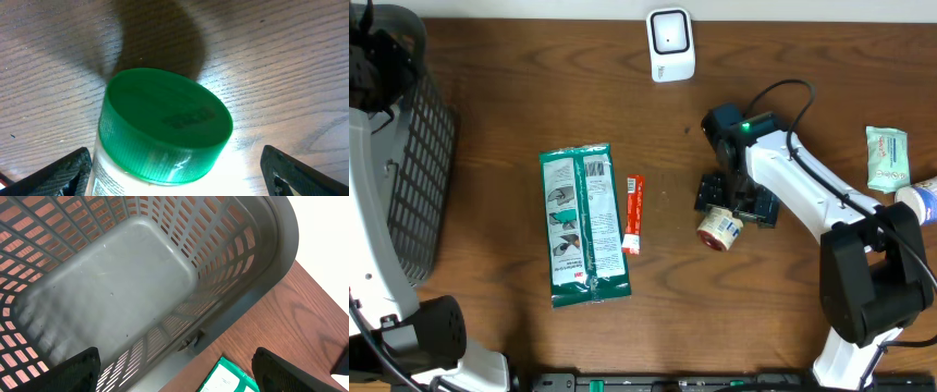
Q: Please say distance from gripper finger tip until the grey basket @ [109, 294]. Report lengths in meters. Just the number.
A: 0.343
